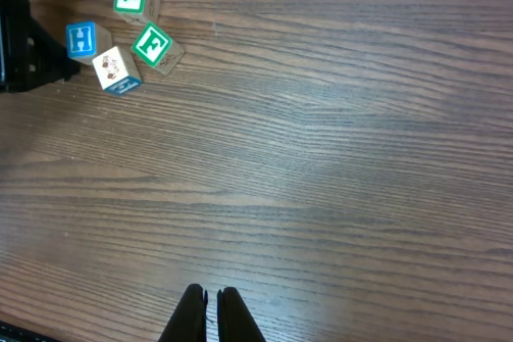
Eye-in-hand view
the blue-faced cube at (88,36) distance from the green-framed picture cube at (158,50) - 7.1 centimeters
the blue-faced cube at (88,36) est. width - 4.2 centimeters
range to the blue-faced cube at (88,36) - 30.1 centimeters
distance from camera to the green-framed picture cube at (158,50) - 28.9 centimeters
